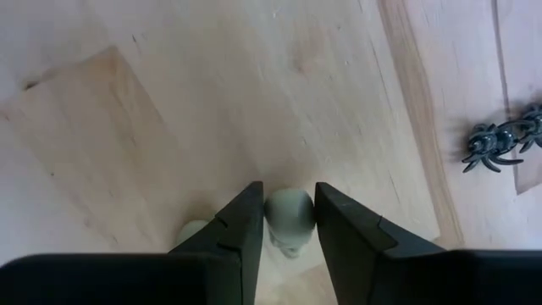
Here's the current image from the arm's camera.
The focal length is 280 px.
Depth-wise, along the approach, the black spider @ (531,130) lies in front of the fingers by 2.1 cm.
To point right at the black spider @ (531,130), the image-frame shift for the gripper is up.
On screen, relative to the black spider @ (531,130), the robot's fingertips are lower.
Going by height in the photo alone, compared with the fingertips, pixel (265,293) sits lower.
